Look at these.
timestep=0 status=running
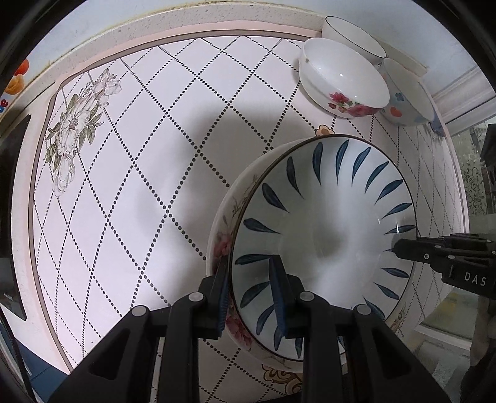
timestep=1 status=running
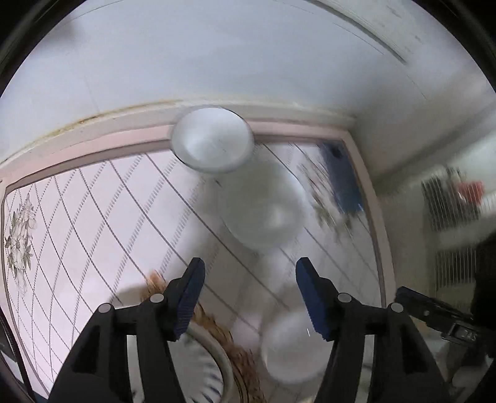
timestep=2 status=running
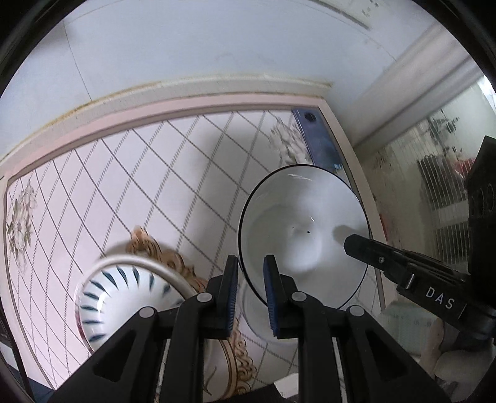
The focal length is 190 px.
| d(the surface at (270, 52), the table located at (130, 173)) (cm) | 35.9 |
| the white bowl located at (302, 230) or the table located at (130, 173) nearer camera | white bowl |
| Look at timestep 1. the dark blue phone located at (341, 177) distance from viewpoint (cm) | 38.1 |
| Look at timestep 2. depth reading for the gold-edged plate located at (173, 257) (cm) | 25.0 |
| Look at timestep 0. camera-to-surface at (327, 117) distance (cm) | 21.7 |
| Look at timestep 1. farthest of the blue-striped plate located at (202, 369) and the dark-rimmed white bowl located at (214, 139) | dark-rimmed white bowl |
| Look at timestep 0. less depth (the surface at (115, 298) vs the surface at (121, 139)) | surface at (115, 298) |
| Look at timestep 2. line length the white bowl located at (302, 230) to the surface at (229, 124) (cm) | 25.2 |
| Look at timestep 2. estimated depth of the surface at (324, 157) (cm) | 37.5 |
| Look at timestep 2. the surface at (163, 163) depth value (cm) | 28.6 |
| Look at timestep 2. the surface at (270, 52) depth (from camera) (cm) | 28.7 |
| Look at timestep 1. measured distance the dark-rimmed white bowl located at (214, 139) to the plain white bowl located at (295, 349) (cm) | 38.8 |
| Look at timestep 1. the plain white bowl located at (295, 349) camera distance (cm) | 25.0 |
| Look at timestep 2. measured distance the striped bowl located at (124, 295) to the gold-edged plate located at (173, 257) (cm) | 9.2 |
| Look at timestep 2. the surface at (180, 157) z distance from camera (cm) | 29.6 |
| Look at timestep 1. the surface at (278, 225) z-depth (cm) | 31.1 |
